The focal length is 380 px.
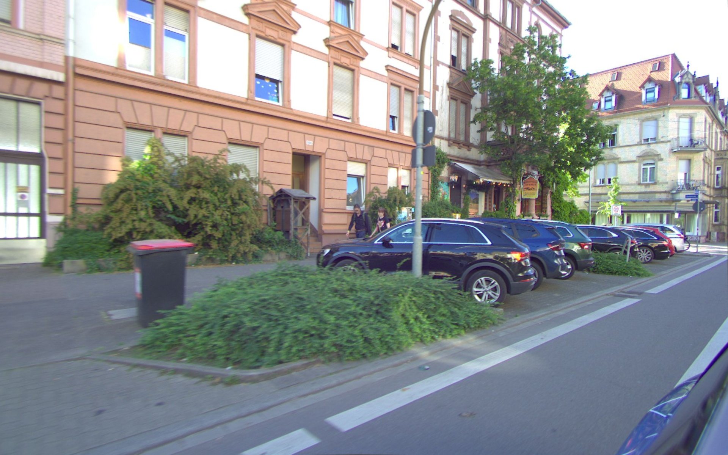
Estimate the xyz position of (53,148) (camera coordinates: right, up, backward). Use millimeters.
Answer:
(-7402, 1731, -9122)

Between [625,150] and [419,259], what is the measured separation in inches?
1615

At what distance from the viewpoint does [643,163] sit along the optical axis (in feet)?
120

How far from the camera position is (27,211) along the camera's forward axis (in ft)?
29.8

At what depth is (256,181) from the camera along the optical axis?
12.8 metres

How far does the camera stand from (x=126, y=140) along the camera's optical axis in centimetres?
1032

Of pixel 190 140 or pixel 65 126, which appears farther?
pixel 190 140

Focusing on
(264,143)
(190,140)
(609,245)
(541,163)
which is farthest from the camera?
(541,163)

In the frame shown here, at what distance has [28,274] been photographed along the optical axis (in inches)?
307

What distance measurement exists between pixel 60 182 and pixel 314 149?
299 inches

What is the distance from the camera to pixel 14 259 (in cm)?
896

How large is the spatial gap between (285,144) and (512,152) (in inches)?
515

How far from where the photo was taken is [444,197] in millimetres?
19175

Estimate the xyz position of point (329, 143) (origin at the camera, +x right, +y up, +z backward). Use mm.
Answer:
(-1152, 2958, -14472)

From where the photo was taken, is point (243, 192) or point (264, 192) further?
point (264, 192)

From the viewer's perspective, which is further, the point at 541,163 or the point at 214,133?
the point at 541,163

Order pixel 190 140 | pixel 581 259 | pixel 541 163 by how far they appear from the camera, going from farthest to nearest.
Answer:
pixel 541 163 → pixel 190 140 → pixel 581 259

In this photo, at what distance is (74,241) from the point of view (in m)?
8.34

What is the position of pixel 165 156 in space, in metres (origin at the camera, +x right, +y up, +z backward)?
(-5.64, 1.85, -10.94)

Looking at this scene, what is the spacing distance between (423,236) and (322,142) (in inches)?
344

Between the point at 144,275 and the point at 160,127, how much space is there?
7.40 meters

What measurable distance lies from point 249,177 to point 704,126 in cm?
4276

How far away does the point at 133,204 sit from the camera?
8834 millimetres
